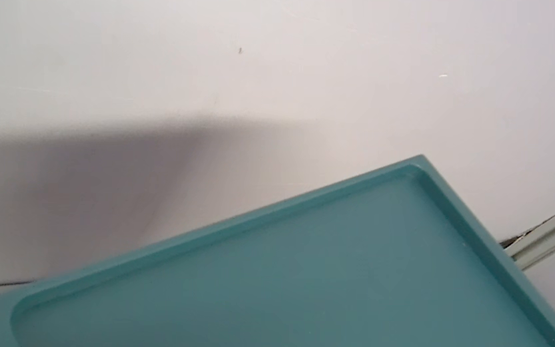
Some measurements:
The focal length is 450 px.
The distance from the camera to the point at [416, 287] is 16.3 centimetres.
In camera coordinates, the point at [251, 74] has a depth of 25.0 centimetres.
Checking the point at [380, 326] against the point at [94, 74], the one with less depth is the point at [380, 326].
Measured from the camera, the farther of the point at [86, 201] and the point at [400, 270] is the point at [86, 201].
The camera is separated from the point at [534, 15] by 31.2 centimetres.
